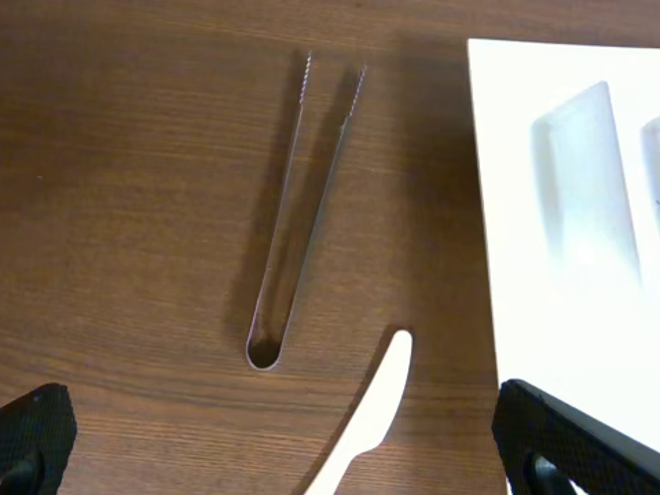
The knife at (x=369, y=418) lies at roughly 0.277 metres from the camera.
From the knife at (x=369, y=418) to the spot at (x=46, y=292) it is 0.221 metres.
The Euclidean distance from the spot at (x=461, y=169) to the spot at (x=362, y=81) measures 0.099 metres.
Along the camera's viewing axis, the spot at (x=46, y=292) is 0.272 metres out.
